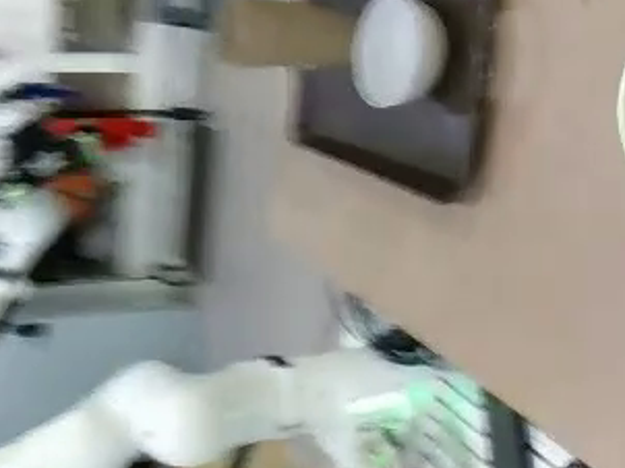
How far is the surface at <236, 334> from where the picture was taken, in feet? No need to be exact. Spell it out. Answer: thirteen feet
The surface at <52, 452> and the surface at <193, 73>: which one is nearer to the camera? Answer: the surface at <52, 452>
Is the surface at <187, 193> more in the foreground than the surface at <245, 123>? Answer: no
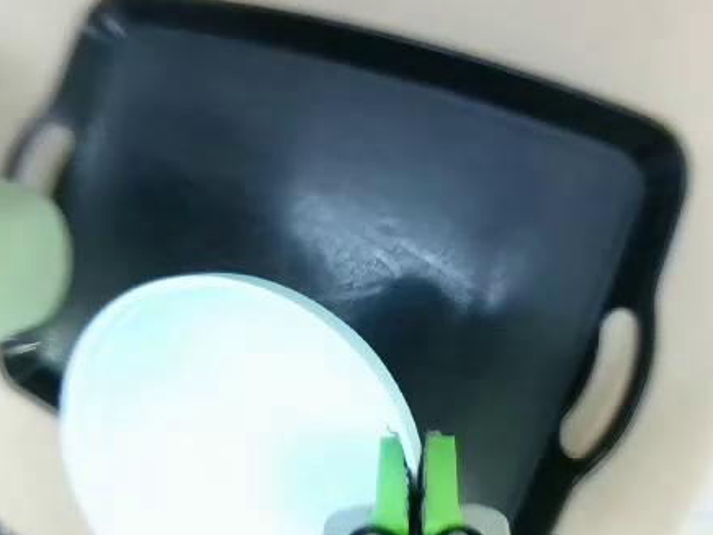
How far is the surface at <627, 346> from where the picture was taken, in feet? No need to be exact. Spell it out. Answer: one foot
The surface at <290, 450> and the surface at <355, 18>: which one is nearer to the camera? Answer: the surface at <290, 450>
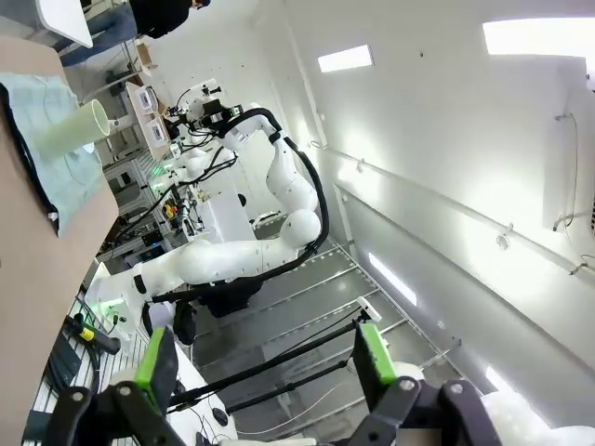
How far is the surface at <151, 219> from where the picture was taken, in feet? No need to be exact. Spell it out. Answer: eight feet
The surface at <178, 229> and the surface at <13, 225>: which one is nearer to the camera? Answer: the surface at <13, 225>
